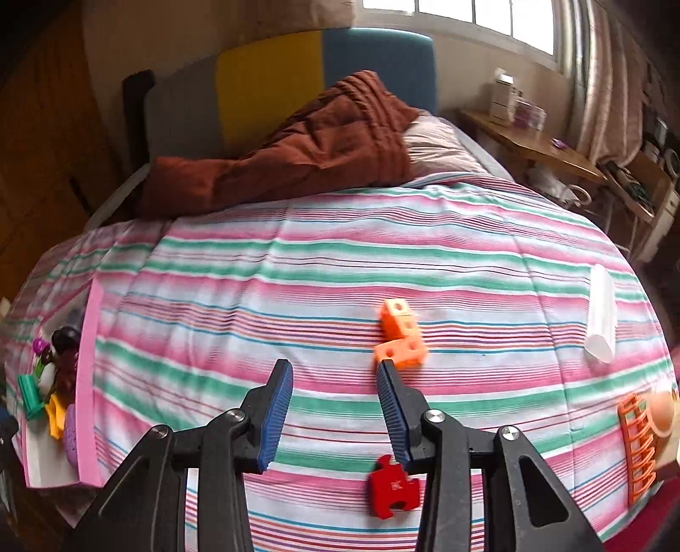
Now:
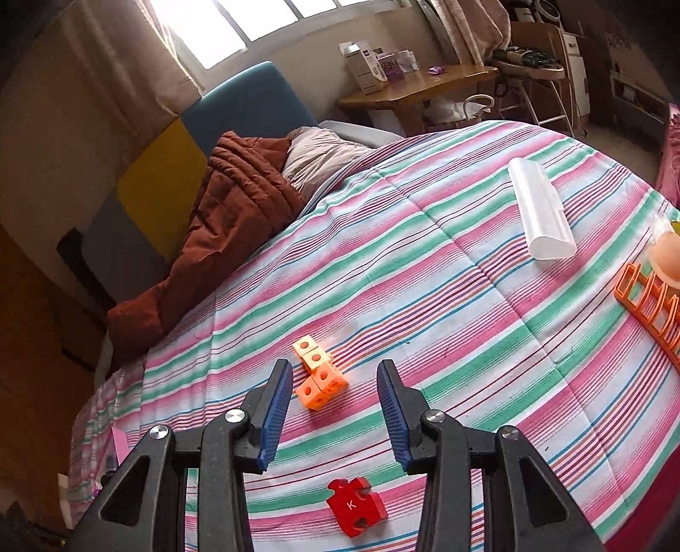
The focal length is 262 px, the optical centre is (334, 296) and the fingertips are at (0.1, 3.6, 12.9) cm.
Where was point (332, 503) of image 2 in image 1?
[375, 478]
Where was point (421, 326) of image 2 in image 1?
[497, 347]
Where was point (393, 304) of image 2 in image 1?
[480, 315]
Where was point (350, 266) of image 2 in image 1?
[450, 260]
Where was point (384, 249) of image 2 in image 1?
[483, 265]
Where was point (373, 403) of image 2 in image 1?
[442, 393]
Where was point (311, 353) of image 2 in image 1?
[404, 318]
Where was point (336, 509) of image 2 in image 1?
[376, 486]
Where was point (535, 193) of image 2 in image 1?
[605, 302]
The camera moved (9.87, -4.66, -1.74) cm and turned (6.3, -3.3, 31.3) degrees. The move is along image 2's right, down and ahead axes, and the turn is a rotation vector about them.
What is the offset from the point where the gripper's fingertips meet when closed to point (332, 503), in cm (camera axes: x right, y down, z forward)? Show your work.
Same point in image 1: (375, 478)
Lens distortion: too large to triangulate
Depth by eye ~ 14.3 cm
Right of the camera ~ -0.1 cm
Down from the camera ~ 14.7 cm
Offset = (right, down, depth) - fingertips = (-0.1, 14.7, 14.3) - (0.1, 3.6, 12.9) = (-0.2, 11.1, 1.4) cm
Between the fingers? no
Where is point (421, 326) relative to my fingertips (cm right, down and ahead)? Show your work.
Same point in image 1: (497, 347)
Lens distortion: too large to triangulate
Depth by eye ~ 21.5 cm
Right of the camera ~ 7.5 cm
Down from the camera ~ 2.6 cm
Offset = (right, down, depth) - fingertips = (7.5, 2.6, 21.5) - (0.1, 3.6, 12.9) = (7.4, -1.0, 8.6) cm
Between the fingers? no
